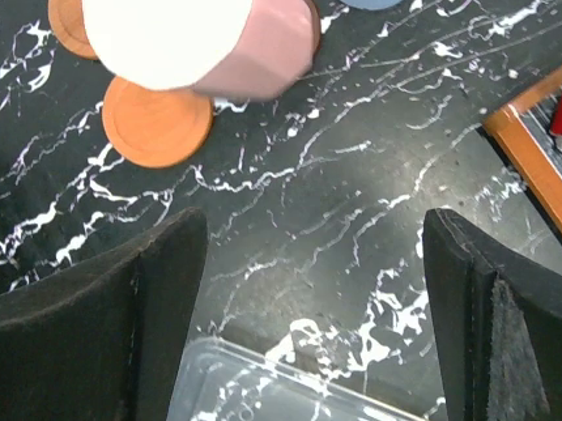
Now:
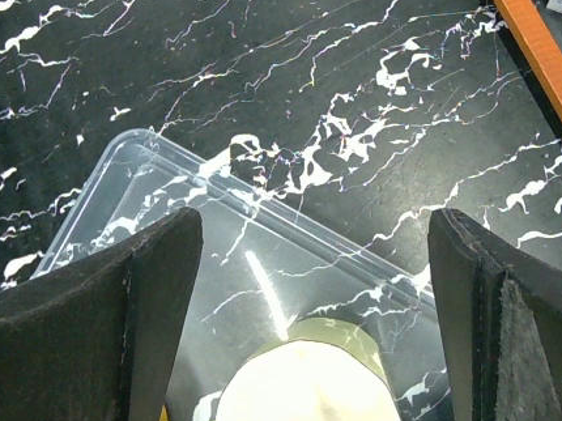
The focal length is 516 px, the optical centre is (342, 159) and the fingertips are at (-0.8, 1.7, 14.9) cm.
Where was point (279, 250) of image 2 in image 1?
out of view
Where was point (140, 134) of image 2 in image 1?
[207, 341]
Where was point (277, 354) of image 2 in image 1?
out of view
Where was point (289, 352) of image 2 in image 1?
out of view
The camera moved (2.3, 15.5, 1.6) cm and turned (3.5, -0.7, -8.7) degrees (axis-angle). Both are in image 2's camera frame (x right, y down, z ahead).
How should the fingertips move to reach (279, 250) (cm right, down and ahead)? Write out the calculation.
Same point in image 1: out of view, so can't triangulate
Estimated depth ≈ 34.5 cm
Right of the camera = (x - centre x) * depth / focal length = (279 - 342) * 34.5 / 516 = -4.2 cm
Down from the camera = (y - centre y) * depth / focal length = (250 - 159) * 34.5 / 516 = 6.1 cm
Offset = (right, down, depth) - fingertips = (-4.2, 6.1, 34.5) - (-0.8, 1.7, 14.9) = (-3.4, 4.4, 19.6) cm
Between the fingers? no
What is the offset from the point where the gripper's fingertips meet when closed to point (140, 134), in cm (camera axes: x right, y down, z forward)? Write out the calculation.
Same point in image 1: (207, 341)
Lens distortion: small
Corrected for the turn = (207, 341) rotated by (-3.5, 0.7, 8.7) degrees = (182, 354)
Disparity in y = 354 - 134 = 220 px
Pixels from centre = 354 - 159 = 195 px
Depth = (focal length * move down - pixels from centre * move ahead) / disparity = (516 * 15.5 - 195 * 1.6) / 220 = (7998 - 312) / 220 = 7686 / 220 = 34.9 cm
Right of the camera = (x - centre x) * depth / focal length = (140 - 342) * 34.9 / 516 = -13.7 cm
Down from the camera = (y - centre y) * depth / focal length = (134 - 159) * 34.9 / 516 = -1.7 cm
Offset = (right, down, depth) - fingertips = (-13.7, -1.7, 34.9) - (-0.8, 1.7, 14.9) = (-12.9, -3.4, 20.0) cm
Between the fingers? no
